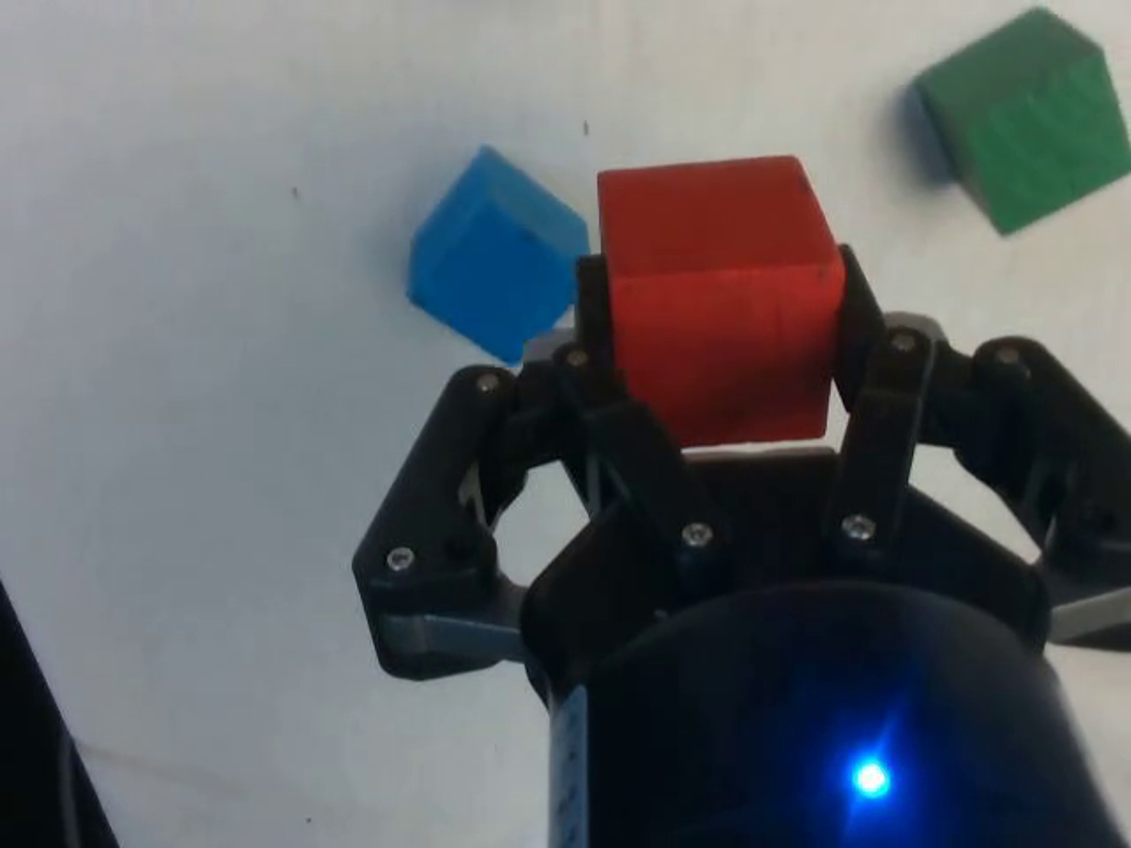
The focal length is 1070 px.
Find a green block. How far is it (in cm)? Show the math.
Position in the image: (1031, 119)
Edges: (989, 36), (1074, 199)
Span in pixels = sqrt((1074 - 989)^2 + (199 - 36)^2) = 184 px
True span ≈ 6.6 cm
Distance from the camera = focal length * true span / span in pixels = 1070 * 6.6 / 184 = 38.4 cm
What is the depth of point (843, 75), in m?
0.395
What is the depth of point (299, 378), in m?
0.466
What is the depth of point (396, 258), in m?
0.433
